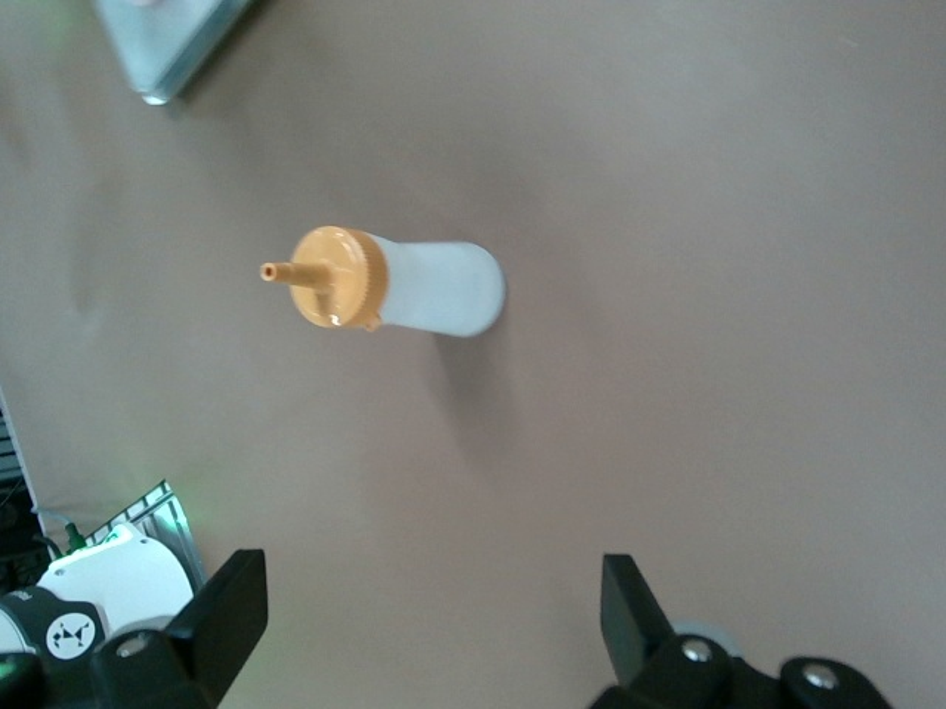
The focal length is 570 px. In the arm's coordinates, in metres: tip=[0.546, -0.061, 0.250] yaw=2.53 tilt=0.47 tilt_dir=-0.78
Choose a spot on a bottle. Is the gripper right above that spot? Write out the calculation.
Bottle: at (349, 276)
Going straight down, the gripper lands at: (624, 430)
Gap right in the picture ≈ -0.104 m
Gap up in the picture ≈ 0.097 m
Picture right, in the arm's axes = (cos(yaw), sin(yaw)) = (cos(2.53), sin(2.53)) = (-0.819, 0.574)
Picture up, in the arm's axes = (-sin(yaw), cos(yaw)) = (-0.574, -0.819)
Move = gap right × picture right + gap up × picture up = -0.104 × (-0.819, 0.574) + 0.097 × (-0.574, -0.819) = (0.029, -0.139) m
Goal = tip + move = (0.546, -0.061) + (0.029, -0.139) = (0.575, -0.200) m
Distance to move = √(0.029² + (-0.139)²) = 0.142 m
Lined up (within 0.02 m)? 0.142 ≥ 0.02, so no
